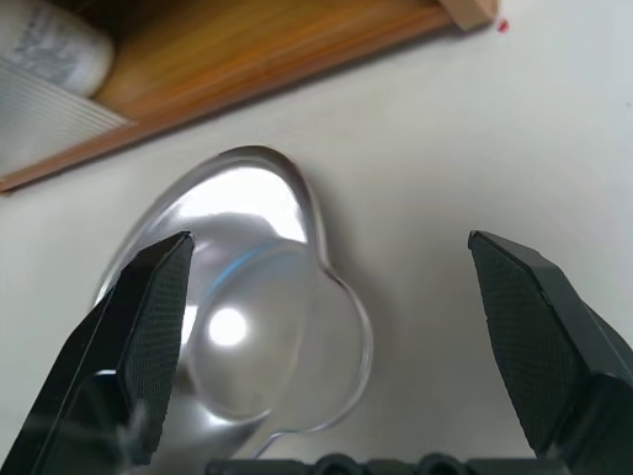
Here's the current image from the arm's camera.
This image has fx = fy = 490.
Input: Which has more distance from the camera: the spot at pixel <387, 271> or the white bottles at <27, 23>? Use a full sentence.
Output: Looking at the white bottles at <27, 23> and the spot at pixel <387, 271>, the one further back is the white bottles at <27, 23>.
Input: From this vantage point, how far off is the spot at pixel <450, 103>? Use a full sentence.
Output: From the lens, the spot at pixel <450, 103> is about 17.6 cm away.
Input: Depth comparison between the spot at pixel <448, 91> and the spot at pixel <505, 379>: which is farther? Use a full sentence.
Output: Of the spot at pixel <448, 91> and the spot at pixel <505, 379>, the one with the larger depth is the spot at pixel <448, 91>.
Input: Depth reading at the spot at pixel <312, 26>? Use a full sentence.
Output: The distance from the camera to the spot at pixel <312, 26> is 21.3 cm.
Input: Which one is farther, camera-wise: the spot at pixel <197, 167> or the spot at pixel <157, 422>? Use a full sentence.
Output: Seen from the camera, of the spot at pixel <197, 167> and the spot at pixel <157, 422> the further one is the spot at pixel <197, 167>.
